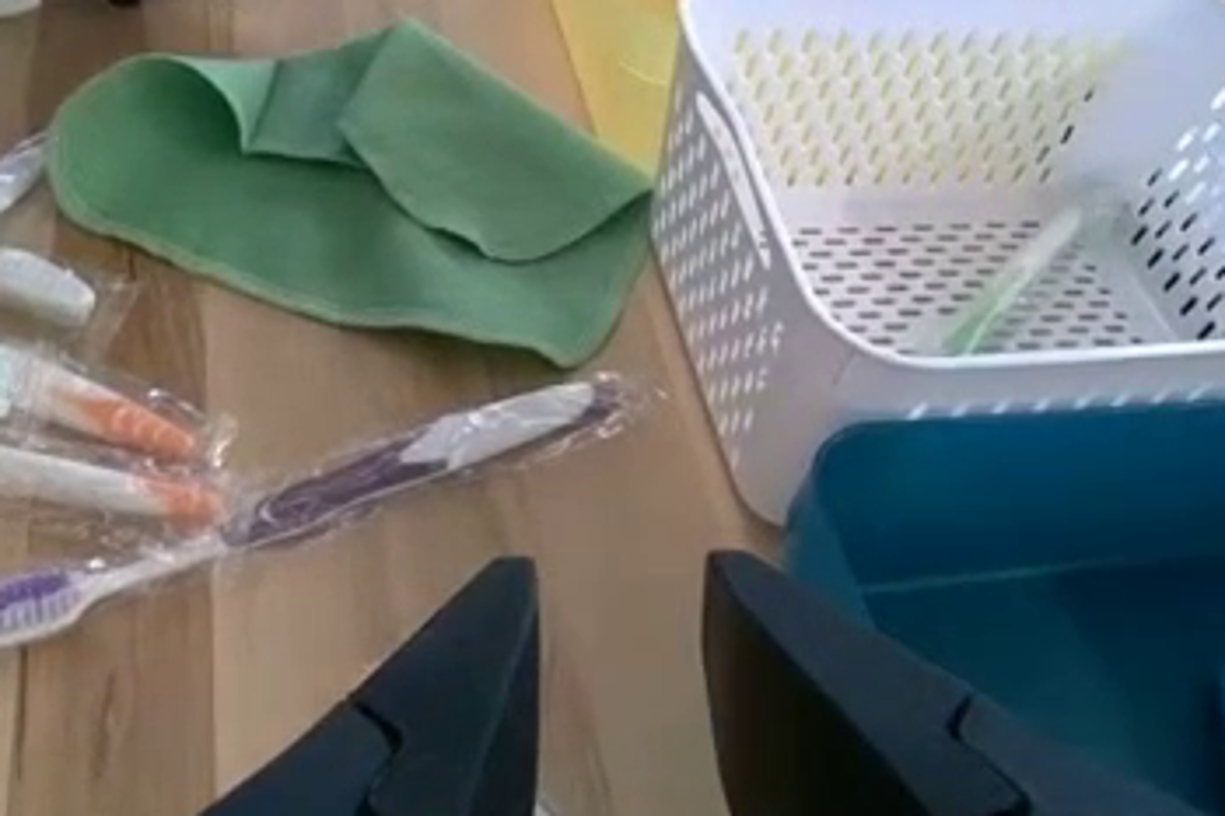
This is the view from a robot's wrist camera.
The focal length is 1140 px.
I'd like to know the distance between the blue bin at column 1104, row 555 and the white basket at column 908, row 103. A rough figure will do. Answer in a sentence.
I'd say 0.15 m.
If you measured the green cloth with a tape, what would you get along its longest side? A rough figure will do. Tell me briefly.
Maybe 0.17 m.
